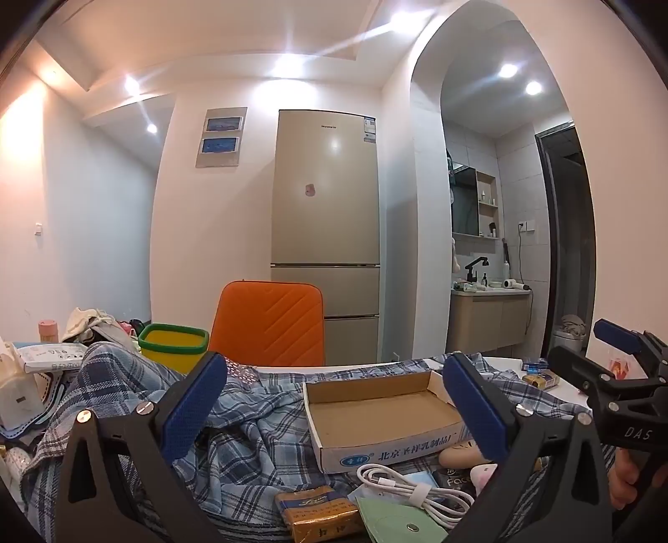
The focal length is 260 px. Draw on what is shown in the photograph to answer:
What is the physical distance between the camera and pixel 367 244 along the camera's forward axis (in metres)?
1.22

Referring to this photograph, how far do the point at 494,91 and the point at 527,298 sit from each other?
5.405ft

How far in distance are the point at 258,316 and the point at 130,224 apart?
3.01 metres

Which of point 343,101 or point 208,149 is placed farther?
point 343,101

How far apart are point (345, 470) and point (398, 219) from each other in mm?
1557

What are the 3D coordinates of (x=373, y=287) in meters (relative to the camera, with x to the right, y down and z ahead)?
(0.200, 0.043, 1.238)

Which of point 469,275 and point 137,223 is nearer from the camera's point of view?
point 469,275

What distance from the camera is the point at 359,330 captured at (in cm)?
123.3

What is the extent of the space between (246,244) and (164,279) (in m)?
0.66

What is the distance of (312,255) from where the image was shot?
117.7 centimetres

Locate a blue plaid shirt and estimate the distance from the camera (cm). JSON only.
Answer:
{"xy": [246, 422], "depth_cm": 28.7}

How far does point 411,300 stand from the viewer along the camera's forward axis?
1433mm

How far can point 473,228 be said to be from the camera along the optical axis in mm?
1857

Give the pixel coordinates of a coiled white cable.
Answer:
[418,493]

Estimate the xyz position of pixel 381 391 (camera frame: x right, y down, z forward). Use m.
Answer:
(0.086, 0.198, 0.415)

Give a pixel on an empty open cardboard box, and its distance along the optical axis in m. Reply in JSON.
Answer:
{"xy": [384, 414], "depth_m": 0.357}

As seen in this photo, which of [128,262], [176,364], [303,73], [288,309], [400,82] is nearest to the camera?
[176,364]

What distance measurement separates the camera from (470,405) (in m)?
0.07

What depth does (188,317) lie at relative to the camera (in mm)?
1565

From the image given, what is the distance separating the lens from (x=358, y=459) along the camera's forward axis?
223 mm
